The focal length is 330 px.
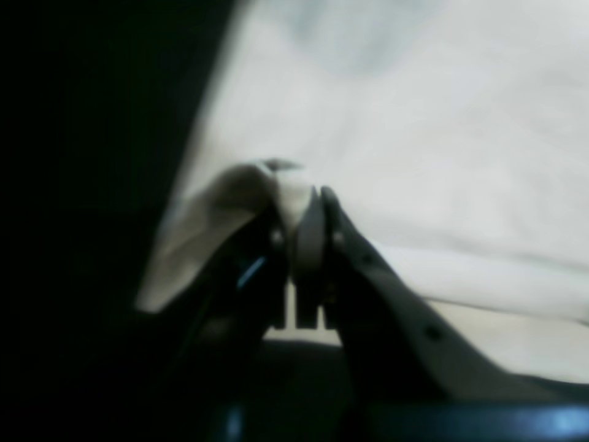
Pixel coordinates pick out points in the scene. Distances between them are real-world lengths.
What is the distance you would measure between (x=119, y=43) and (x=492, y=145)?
19.7 cm

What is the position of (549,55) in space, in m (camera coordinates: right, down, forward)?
(0.154, -0.100, 0.197)

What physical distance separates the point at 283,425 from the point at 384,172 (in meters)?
0.13

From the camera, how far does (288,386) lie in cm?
15.2

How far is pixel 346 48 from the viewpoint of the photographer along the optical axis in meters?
0.17

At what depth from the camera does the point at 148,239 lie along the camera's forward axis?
149 mm

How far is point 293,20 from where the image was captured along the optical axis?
0.16 metres

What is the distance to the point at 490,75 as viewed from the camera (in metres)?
0.19

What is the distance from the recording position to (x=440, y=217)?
0.18 meters

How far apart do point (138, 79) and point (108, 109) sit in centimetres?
1.9

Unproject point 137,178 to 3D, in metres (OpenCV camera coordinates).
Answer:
(-0.070, -0.019, 0.149)

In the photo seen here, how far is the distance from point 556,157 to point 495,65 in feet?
0.22

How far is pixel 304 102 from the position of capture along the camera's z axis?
16.5 cm

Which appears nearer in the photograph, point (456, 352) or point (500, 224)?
point (456, 352)

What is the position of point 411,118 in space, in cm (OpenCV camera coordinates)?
(6.2, -5.4, 17.6)

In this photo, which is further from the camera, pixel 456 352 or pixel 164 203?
pixel 164 203

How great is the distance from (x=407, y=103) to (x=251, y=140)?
0.09 metres

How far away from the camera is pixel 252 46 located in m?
0.16

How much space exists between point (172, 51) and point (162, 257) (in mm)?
93

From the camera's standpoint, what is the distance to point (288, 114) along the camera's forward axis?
0.535ft
